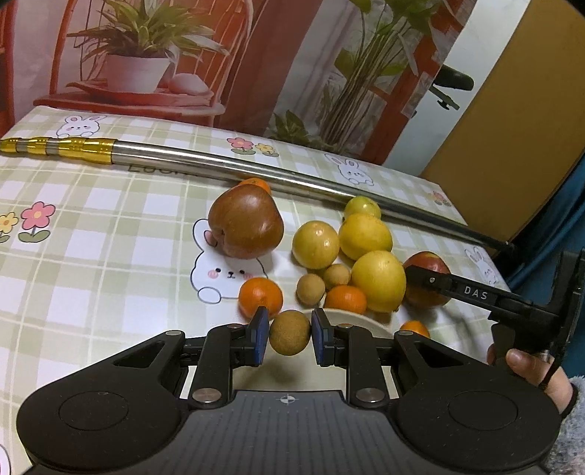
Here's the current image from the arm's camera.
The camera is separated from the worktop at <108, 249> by 205mm.
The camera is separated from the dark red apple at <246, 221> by 224mm.
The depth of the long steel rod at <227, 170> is 312mm.
